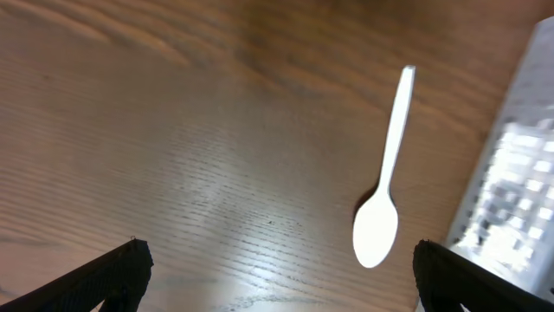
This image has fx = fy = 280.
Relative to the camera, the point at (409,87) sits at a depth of 22.2 cm.
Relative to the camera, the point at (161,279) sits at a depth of 25.7 cm.
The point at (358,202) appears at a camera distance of 24.4 cm.
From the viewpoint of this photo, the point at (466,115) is 22.8 cm away.
